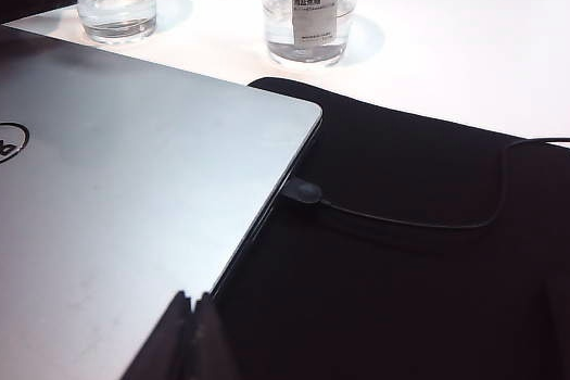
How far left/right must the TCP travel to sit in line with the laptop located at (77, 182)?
Approximately 79 mm left.
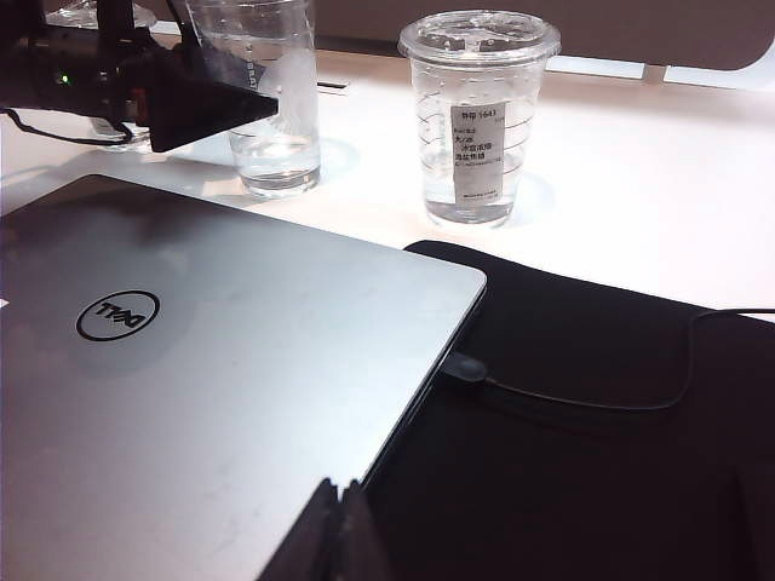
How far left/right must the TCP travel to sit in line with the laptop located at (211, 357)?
Approximately 79 mm left.
